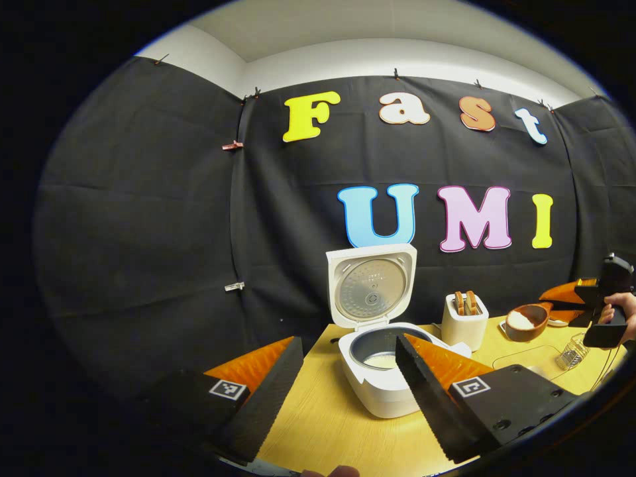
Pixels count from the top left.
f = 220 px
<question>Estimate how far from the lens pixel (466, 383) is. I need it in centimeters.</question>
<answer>Somewhere near 5.3 cm.</answer>
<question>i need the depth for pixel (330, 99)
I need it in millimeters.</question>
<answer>That's 834 mm.</answer>
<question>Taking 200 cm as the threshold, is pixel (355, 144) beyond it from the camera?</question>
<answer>nope</answer>
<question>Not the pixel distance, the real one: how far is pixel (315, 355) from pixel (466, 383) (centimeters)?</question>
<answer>Roughly 69.6 cm.</answer>
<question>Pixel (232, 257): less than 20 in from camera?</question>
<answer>nope</answer>
